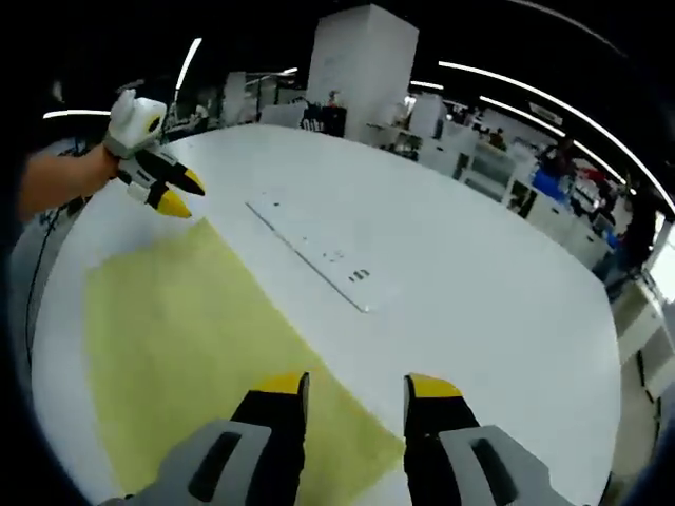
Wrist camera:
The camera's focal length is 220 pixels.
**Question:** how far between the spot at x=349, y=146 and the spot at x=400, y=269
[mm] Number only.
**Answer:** 702

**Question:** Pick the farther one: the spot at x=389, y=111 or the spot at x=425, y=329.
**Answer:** spot at x=389, y=111

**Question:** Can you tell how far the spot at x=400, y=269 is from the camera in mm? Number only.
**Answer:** 264

